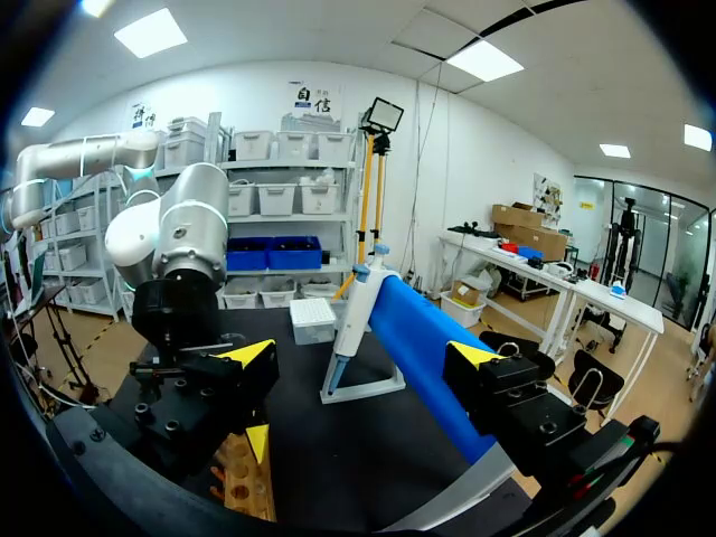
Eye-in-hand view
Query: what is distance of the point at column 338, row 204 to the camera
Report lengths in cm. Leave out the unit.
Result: 220.2
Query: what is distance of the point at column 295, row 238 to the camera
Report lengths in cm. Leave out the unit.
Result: 221.1
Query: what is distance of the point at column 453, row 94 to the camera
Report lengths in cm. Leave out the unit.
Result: 232.9
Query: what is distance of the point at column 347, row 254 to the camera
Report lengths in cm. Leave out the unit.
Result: 225.3
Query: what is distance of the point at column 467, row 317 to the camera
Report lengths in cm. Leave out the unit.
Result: 197.3
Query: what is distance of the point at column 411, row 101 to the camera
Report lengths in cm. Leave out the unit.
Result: 221.4
